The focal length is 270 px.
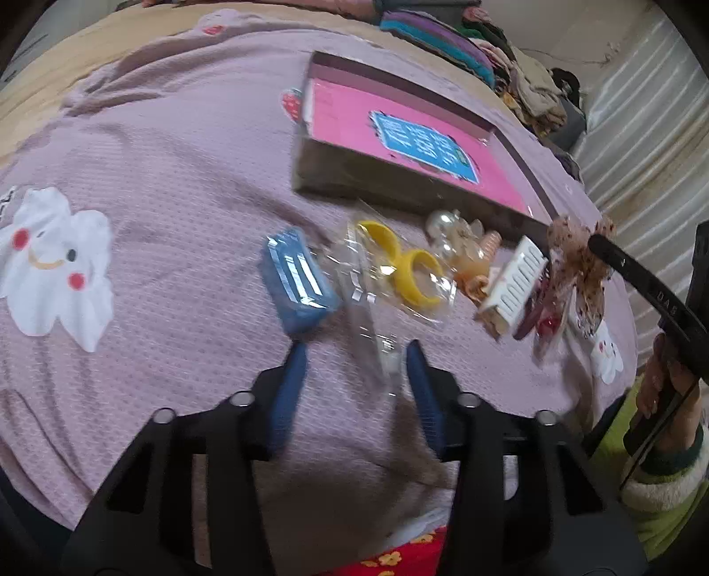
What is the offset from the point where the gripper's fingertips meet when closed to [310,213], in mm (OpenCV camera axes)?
(-26, -76, 28)

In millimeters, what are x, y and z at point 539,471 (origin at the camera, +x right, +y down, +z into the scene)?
(50, 51, 47)

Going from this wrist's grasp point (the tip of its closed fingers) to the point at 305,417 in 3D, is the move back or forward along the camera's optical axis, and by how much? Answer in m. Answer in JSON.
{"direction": "back", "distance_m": 0.023}

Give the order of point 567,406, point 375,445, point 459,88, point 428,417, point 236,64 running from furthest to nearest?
1. point 459,88
2. point 236,64
3. point 567,406
4. point 375,445
5. point 428,417

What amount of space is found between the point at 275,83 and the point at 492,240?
0.26 meters

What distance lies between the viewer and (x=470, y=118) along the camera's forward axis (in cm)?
33.3

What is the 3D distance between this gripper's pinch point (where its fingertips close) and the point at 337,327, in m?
0.01

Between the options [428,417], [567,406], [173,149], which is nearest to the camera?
[428,417]

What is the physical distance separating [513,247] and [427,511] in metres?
0.24

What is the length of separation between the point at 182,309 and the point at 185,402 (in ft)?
0.14

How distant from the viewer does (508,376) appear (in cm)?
16.2

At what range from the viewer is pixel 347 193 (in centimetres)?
17.2

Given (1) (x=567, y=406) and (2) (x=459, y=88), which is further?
(2) (x=459, y=88)

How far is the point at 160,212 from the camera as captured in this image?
0.12 m

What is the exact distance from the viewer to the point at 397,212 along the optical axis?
19.0 centimetres

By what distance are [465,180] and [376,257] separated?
0.17 metres

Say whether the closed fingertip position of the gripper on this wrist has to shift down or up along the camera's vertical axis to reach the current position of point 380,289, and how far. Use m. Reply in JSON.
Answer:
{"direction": "up", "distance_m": 0.031}

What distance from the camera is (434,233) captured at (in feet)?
0.62

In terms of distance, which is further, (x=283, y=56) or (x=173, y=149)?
(x=283, y=56)

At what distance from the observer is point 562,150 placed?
49.88 inches

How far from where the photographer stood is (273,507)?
0.276ft

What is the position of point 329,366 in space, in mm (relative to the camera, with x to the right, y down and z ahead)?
(-11, 39, 124)

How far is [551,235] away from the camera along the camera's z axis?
0.20 metres

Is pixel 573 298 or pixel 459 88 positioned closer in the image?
pixel 573 298

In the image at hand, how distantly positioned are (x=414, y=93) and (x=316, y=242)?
0.964 ft

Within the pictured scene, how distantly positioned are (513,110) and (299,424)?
78.08 inches

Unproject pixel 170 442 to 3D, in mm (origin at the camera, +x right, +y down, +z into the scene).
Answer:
(-50, 44, 53)
